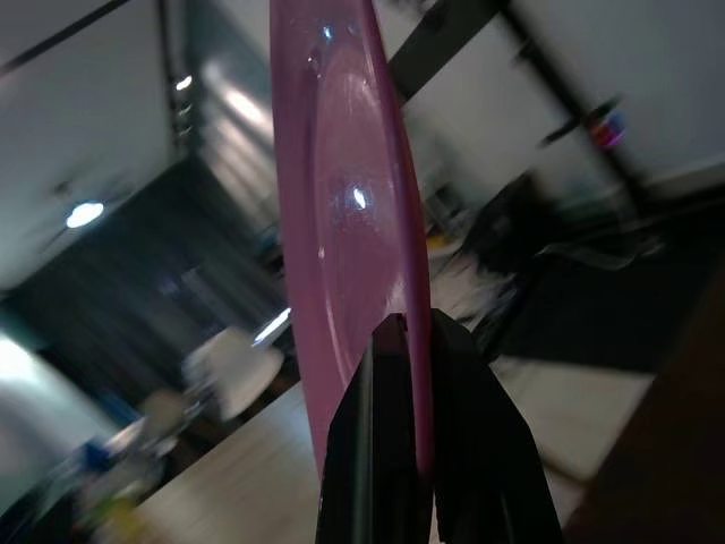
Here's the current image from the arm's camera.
Q: Find out if the pink plate @ x=340, y=227 is farther than 10 cm from the camera
Write 1 for yes and 0 for no.
A: 1
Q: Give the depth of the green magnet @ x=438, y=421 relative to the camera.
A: I'd need a view that shows the green magnet, and this one doesn't.
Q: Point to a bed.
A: I can't find the bed in this picture.
Q: Point x=308, y=95 is how far from the camera?
A: The depth is 17.6 cm.
